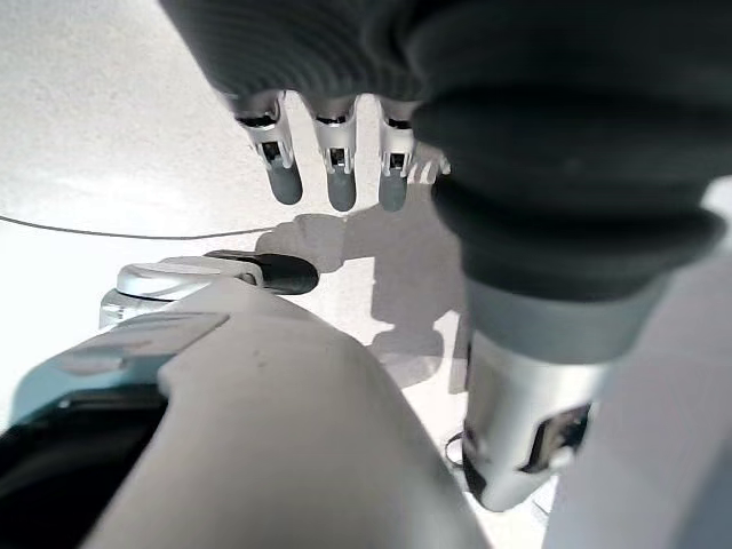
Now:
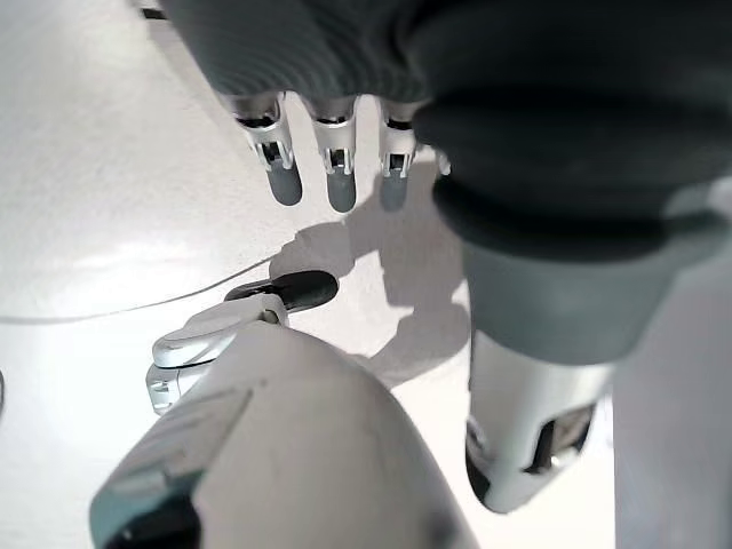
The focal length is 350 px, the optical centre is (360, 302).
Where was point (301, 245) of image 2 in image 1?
[294, 229]
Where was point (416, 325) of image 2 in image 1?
[386, 341]
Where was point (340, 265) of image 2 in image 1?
[326, 261]
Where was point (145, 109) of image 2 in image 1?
[179, 51]
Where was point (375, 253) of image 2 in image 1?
[365, 259]
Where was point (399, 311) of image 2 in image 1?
[378, 325]
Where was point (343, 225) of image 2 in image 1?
[341, 222]
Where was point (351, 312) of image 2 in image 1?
[325, 311]
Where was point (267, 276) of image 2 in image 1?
[252, 248]
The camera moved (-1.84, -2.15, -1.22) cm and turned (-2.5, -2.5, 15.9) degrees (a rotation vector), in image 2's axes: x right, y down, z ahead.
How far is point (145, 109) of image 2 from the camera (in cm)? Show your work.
Same point in image 1: (179, 51)
Lens distortion: small
With the camera's turn undone = (179, 51) rotated by (2.5, 2.5, -15.9) degrees = (129, 92)
Disparity in y = 92 − 109 = -17 px
Pixels from centre = 92 − 302 = -210 px
Depth = (focal length × move down − pixels from centre × move ahead) ÷ disparity = (350 × (-2.15) − (-210) × (-1.22)) ÷ (-17) = (-752.5 − 256.2) ÷ (-17) = -1008.7 ÷ (-17) = 59.3 cm
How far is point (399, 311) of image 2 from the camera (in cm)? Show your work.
Same point in image 1: (378, 325)
Lens distortion: small
With the camera's turn undone = (378, 325) rotated by (2.5, 2.5, -15.9) degrees = (397, 302)
Disparity in y = 302 − 311 = -9 px, too small to triangulate
Estimated depth ≈ 74.6 cm
